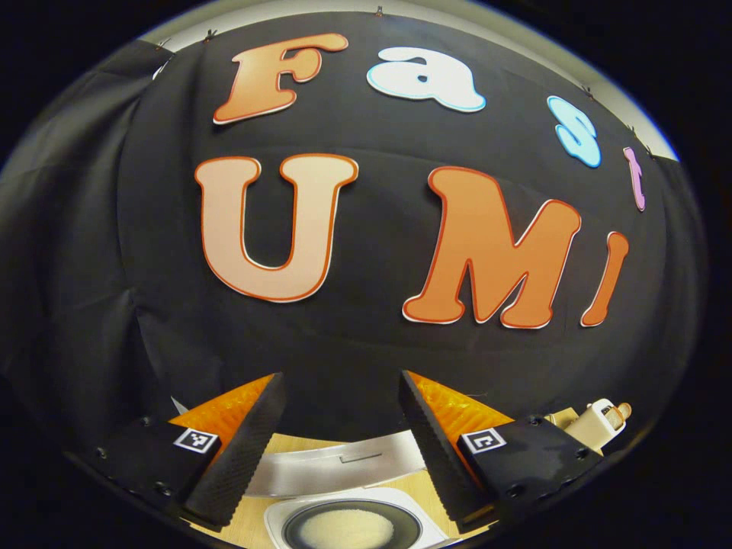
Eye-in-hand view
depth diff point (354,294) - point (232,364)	-3.5 in
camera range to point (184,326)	19.3 in
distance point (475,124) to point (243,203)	17.3 in
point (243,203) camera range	14.4 in
